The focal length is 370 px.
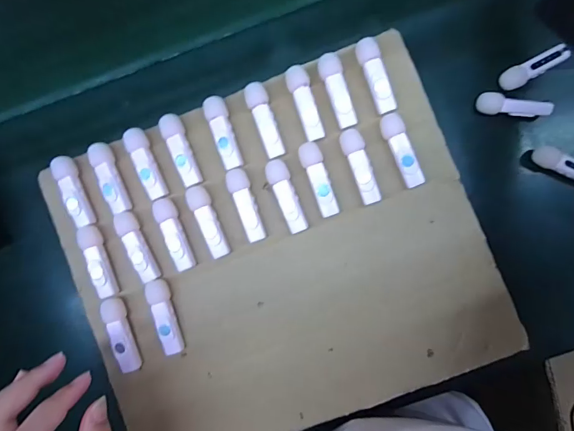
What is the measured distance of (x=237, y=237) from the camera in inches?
13.27

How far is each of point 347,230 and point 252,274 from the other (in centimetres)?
9.3

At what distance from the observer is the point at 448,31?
1.272 ft

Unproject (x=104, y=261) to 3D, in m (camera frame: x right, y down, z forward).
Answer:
(-0.161, 0.041, 0.331)

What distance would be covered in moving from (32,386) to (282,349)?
7.14 inches

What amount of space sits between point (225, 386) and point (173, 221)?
0.15 metres

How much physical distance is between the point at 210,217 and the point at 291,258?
80mm

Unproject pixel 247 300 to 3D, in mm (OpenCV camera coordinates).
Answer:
(-35, 75, 331)

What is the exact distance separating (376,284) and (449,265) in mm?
65

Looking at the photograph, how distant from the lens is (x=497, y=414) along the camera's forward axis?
1.570 ft

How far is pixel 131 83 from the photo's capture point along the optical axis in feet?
1.27

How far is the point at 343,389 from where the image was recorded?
1.054ft

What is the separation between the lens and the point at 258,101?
323 mm

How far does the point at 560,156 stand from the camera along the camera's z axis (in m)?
0.35

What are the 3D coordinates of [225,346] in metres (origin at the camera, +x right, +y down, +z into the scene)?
(-0.055, 0.116, 0.330)

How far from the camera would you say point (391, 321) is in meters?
0.32

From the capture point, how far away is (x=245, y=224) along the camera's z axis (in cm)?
32.1

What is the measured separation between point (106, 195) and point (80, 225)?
36 millimetres
